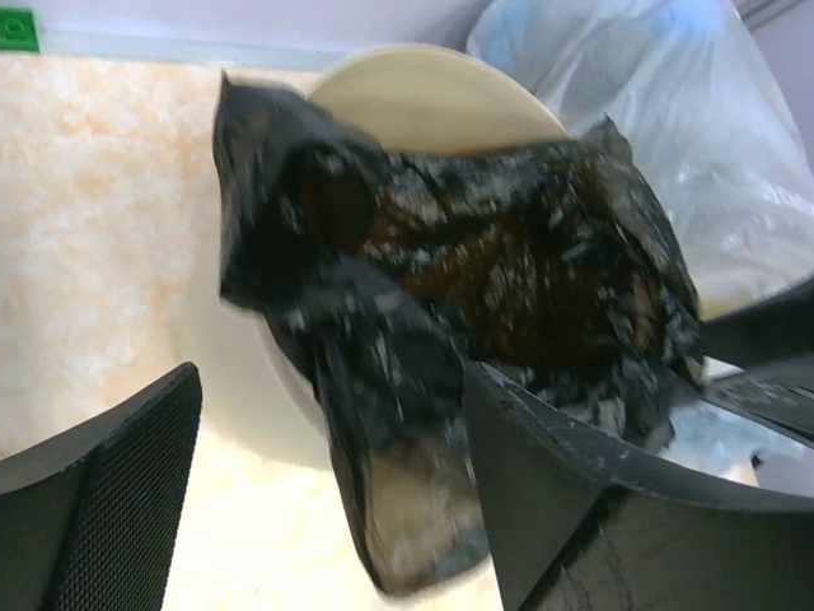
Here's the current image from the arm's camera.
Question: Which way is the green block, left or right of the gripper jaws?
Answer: left

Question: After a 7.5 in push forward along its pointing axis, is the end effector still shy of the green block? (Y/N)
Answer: Y

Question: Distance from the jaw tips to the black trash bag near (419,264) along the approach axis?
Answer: about 5.2 in

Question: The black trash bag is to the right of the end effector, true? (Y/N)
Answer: Y

